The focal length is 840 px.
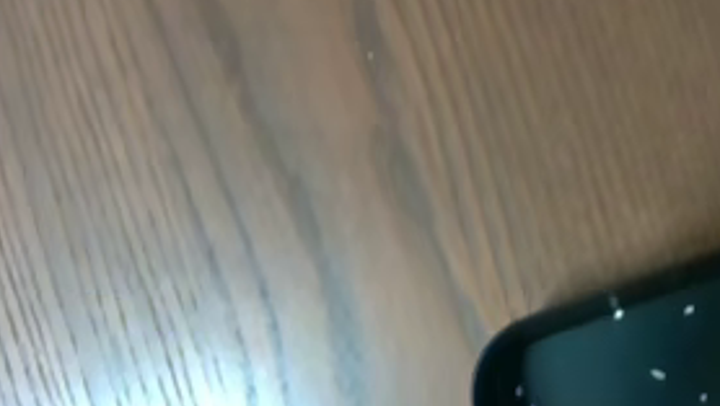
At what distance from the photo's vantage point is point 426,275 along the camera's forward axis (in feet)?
1.039

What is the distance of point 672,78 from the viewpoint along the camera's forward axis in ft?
1.025

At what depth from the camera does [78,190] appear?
13.46 inches

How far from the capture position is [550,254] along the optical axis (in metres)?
0.310

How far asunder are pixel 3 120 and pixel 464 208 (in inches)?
6.88

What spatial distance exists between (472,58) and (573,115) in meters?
0.044

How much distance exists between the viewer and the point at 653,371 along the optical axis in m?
0.295

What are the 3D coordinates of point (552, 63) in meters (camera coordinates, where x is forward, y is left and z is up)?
(0.321, -0.074, 0.054)

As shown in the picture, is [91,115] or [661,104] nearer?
[661,104]

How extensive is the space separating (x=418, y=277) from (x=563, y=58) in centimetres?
10.1

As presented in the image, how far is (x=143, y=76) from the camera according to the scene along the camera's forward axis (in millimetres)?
345

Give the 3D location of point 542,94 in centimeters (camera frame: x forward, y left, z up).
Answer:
(31.9, -7.0, 4.2)

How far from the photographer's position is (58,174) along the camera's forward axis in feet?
1.129

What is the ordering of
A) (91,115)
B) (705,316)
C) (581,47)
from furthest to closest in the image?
(91,115), (581,47), (705,316)

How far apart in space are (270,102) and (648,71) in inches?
5.70

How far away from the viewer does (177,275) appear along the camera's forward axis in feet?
1.088

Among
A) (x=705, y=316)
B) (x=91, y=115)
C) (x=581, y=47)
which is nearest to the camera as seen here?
(x=705, y=316)

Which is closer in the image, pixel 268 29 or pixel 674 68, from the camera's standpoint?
pixel 674 68

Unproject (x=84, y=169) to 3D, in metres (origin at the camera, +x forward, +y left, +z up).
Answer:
(0.343, 0.099, 0.012)

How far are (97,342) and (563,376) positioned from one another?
17.2 cm

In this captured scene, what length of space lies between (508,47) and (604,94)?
41 mm

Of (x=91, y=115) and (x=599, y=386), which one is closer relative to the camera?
(x=599, y=386)

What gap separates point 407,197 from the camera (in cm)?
32.2
